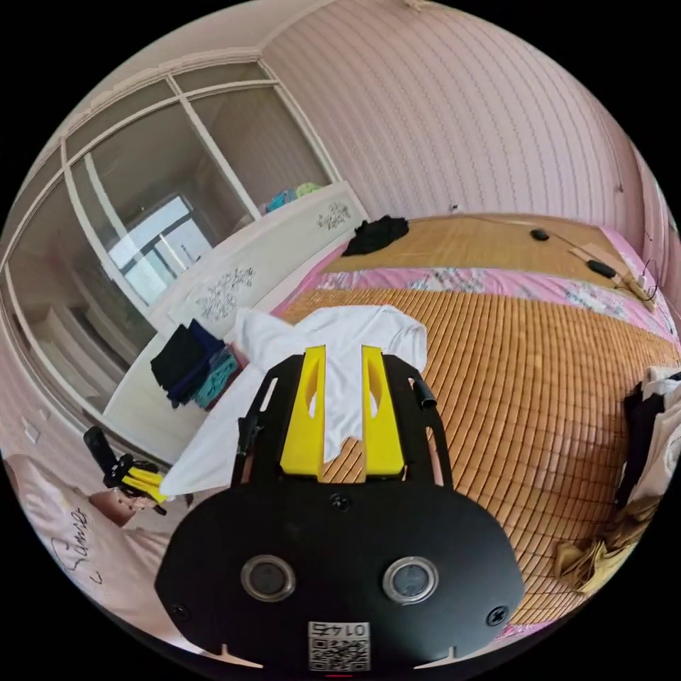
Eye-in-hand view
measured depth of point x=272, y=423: 7.2 centimeters.
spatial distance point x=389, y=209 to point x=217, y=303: 167.1 centimeters.
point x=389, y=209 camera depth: 156.9 centimeters.
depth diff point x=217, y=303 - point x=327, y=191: -32.4 centimeters.
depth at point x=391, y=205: 153.0 centimeters.
